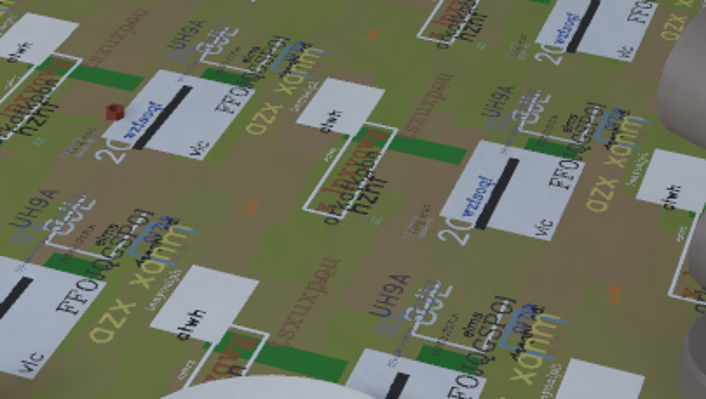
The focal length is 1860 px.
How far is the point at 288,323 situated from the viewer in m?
1.465

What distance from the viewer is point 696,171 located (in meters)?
1.661

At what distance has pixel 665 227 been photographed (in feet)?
5.213

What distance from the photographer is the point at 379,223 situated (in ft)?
5.180
